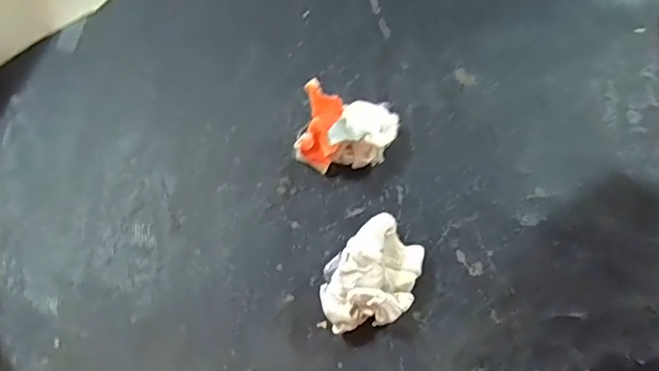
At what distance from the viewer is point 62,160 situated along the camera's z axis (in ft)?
1.155

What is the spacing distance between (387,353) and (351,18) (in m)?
0.234

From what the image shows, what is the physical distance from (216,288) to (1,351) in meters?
0.128

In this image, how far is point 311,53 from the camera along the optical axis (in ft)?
1.238

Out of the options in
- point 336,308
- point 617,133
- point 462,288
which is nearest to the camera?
point 336,308

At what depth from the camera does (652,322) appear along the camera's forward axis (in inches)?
12.75

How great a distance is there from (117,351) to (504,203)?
0.257m

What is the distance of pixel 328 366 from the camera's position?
31.3cm

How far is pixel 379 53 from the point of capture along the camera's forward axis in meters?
0.376

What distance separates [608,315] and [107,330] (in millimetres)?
306

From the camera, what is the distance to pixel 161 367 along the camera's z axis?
0.311 m

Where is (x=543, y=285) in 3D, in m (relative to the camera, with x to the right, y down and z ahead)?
(0.134, 0.063, 0.332)

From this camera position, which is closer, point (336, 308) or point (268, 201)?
point (336, 308)

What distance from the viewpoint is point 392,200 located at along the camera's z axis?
1.138 feet

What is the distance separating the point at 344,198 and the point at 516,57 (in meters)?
0.158

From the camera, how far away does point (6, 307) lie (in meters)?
0.320

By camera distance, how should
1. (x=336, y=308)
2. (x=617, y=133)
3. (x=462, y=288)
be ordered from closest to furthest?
(x=336, y=308), (x=462, y=288), (x=617, y=133)

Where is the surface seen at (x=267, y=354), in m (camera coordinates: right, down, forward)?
(-0.037, 0.101, 0.314)

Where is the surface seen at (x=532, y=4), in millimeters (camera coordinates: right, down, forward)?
(147, -131, 382)

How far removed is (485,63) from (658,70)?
4.68 inches

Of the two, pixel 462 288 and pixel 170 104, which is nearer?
pixel 462 288

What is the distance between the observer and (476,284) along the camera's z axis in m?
0.331

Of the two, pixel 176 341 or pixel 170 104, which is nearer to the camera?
pixel 176 341
